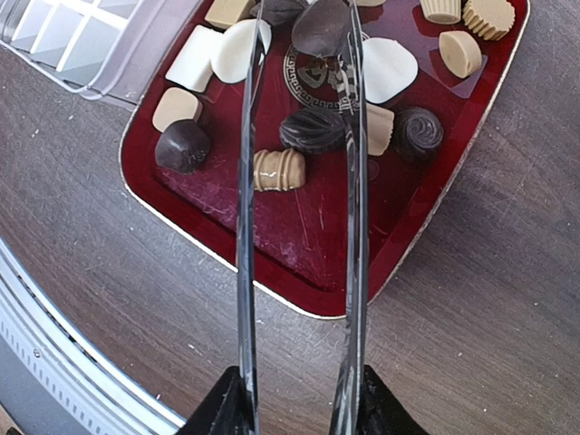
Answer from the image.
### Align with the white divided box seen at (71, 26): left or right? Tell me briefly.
My answer: left.

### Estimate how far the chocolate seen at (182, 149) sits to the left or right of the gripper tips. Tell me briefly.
Roughly 2.2 inches to the left.

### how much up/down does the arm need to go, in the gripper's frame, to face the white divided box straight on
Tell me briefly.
5.8 inches up in the tool frame.

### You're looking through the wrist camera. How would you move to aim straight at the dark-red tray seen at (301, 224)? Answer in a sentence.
Shift it 0.1 inches to the right and 0.6 inches up.

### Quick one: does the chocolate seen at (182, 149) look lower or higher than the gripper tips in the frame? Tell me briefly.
The chocolate seen at (182, 149) is higher in the frame.

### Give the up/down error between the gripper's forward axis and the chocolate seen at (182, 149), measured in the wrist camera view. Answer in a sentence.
You need 2.3 inches up.

